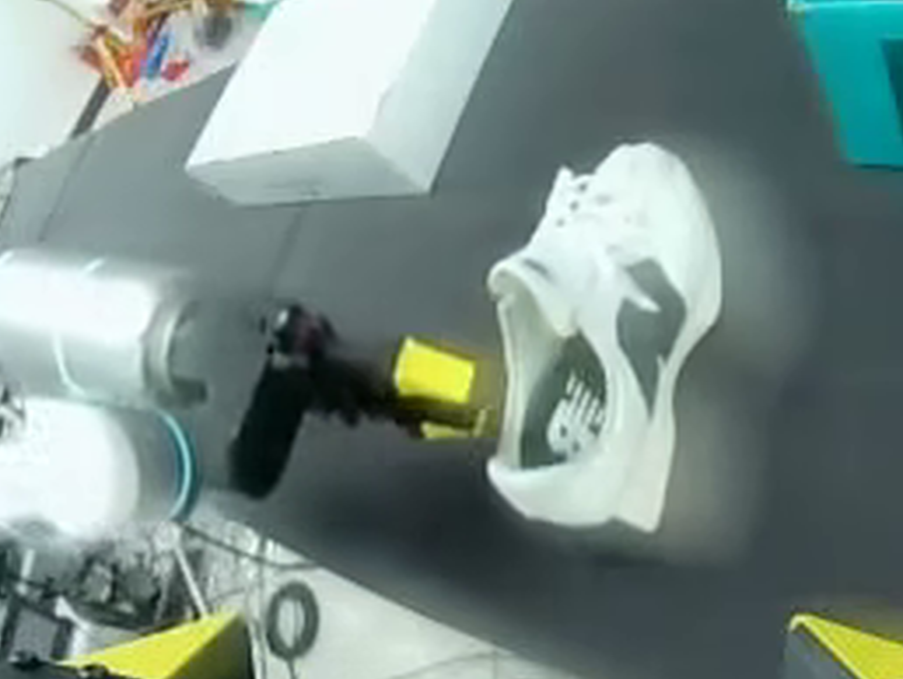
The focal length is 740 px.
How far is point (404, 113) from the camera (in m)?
0.683
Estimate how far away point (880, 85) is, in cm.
40.0
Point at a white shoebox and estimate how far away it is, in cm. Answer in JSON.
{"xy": [348, 92], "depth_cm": 69.8}
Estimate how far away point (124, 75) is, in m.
4.041
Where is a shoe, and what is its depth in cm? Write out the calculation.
Pixel: (610, 292)
Edges: (501, 335), (700, 338)
Size in the image = sqrt((700 - 501)^2 + (338 - 335)^2) = 199 px
Actual size ≈ 13.6 cm
Distance from the camera = focal length * actual size / size in the image = 740 * 13.6 / 199 = 50.6 cm
